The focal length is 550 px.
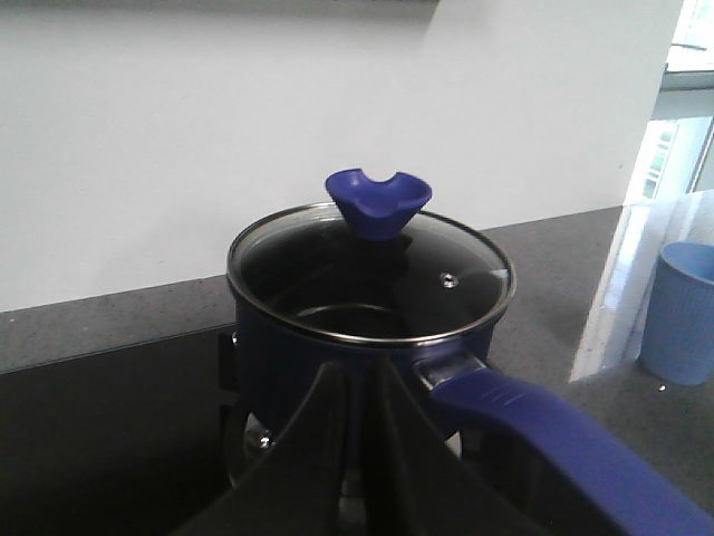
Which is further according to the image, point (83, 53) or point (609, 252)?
point (609, 252)

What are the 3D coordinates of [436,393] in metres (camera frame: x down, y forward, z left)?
(0.070, 0.262, -0.038)

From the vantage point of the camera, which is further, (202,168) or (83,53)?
(202,168)

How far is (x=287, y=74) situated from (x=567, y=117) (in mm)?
389

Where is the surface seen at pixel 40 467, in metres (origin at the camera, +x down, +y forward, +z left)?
(0.145, 0.363, 0.207)

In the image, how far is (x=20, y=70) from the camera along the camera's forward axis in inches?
17.09

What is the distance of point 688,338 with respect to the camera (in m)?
0.461

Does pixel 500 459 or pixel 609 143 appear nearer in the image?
pixel 500 459

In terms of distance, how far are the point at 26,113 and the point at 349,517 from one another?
18.24 inches

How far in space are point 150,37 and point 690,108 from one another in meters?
1.383

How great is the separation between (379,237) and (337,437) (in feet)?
0.771

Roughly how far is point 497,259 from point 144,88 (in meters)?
0.336

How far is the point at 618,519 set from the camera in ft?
0.577

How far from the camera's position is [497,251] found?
1.157ft

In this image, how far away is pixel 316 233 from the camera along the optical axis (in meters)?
0.361

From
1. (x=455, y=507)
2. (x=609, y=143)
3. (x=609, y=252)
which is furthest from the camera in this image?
(x=609, y=143)

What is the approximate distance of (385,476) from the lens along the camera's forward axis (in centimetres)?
7.5

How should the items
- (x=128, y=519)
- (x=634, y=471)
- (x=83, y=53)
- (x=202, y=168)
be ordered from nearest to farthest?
(x=634, y=471) < (x=128, y=519) < (x=83, y=53) < (x=202, y=168)

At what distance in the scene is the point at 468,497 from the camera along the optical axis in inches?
2.46

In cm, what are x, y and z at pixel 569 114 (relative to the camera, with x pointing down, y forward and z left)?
(-17.1, 71.9, -27.5)

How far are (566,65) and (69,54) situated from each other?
1.796 feet

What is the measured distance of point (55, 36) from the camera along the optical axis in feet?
1.428

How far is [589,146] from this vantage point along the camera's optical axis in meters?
0.762
